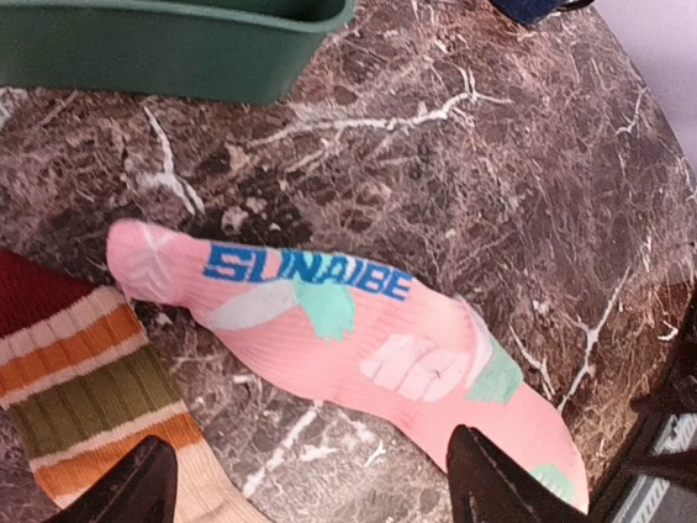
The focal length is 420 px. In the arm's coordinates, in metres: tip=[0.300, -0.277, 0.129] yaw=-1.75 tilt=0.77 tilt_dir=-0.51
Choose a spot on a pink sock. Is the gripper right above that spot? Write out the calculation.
Pink sock: pixel (344, 329)
Going straight down, the gripper lands at: (241, 407)
Gap right in the picture ~ 0.040 m
Gap up in the picture ~ 0.038 m
Picture right, in the arm's axes = (cos(yaw), sin(yaw)) = (cos(-1.75), sin(-1.75)) = (-0.178, -0.984)
Picture up, in the arm's axes = (-sin(yaw), cos(yaw)) = (0.984, -0.178)
Move = gap right * picture right + gap up * picture up = 0.040 * (-0.178, -0.984) + 0.038 * (0.984, -0.178) = (0.030, -0.046) m
New position = tip + move = (0.300, -0.277) + (0.030, -0.046) = (0.330, -0.323) m
Distance to move = sqrt(0.030**2 + (-0.046)**2) = 0.055 m
Lined up (within 0.02 m)? 0.055 >= 0.02, so no
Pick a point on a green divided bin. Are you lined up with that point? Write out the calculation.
Green divided bin: pixel (144, 14)
Going straight down, the gripper lands at: (241, 407)
Gap right in the picture ~ -0.059 m
Gap up in the picture ~ 0.156 m
Picture right, in the arm's axes = (cos(yaw), sin(yaw)) = (cos(-1.75), sin(-1.75)) = (-0.178, -0.984)
Picture up, in the arm's axes = (-sin(yaw), cos(yaw)) = (0.984, -0.178)
Move = gap right * picture right + gap up * picture up = -0.059 * (-0.178, -0.984) + 0.156 * (0.984, -0.178) = (0.164, 0.030) m
New position = tip + move = (0.300, -0.277) + (0.164, 0.030) = (0.464, -0.247) m
Distance to move = sqrt(0.164**2 + 0.030**2) = 0.167 m
Lined up (within 0.02 m)? 0.167 >= 0.02, so no
